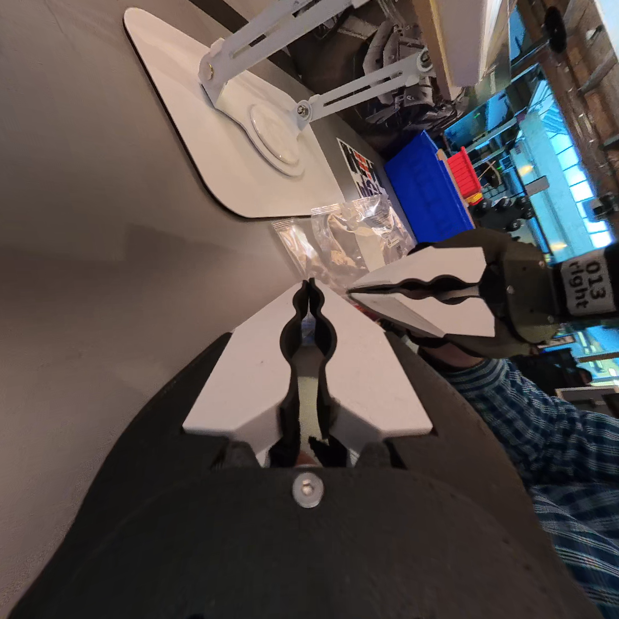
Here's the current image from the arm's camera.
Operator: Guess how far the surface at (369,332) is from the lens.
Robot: 94 millimetres
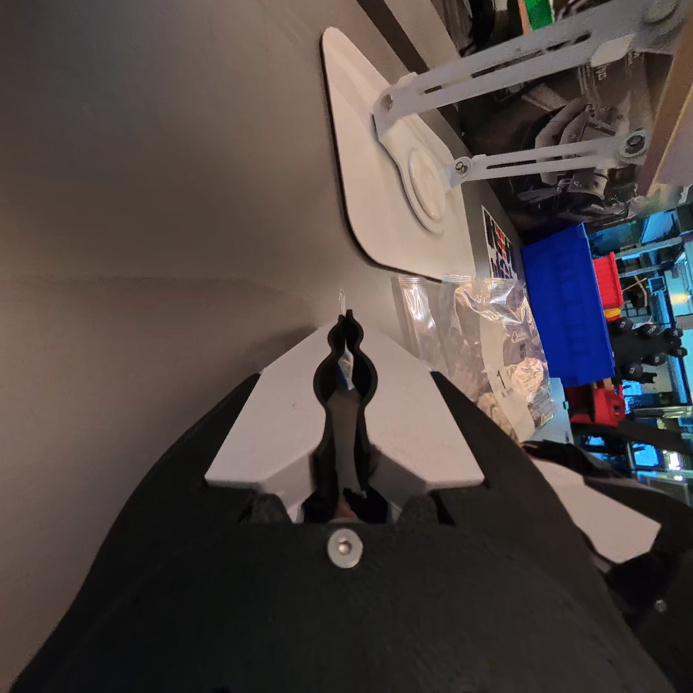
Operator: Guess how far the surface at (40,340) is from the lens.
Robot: 78 millimetres
